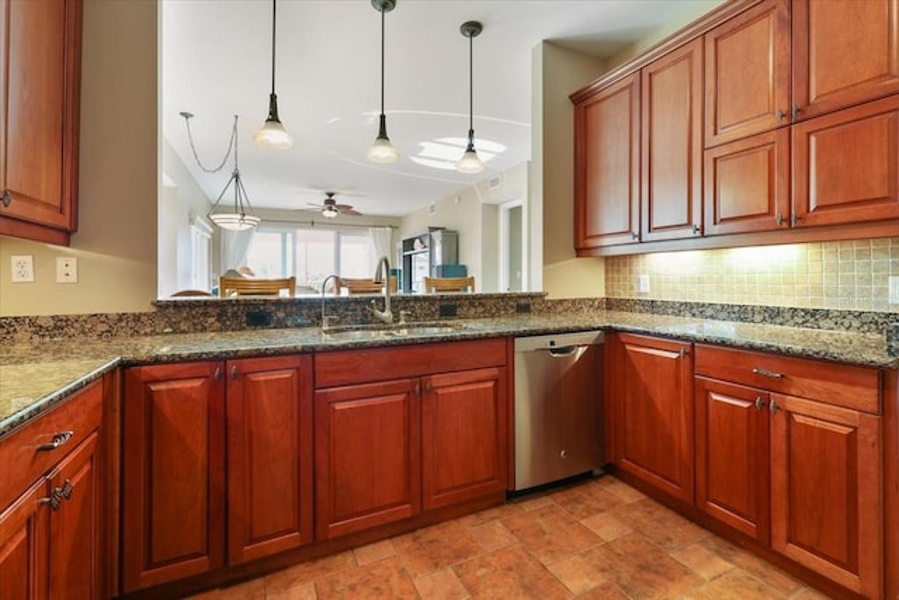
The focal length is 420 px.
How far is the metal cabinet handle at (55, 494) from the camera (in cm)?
106.6
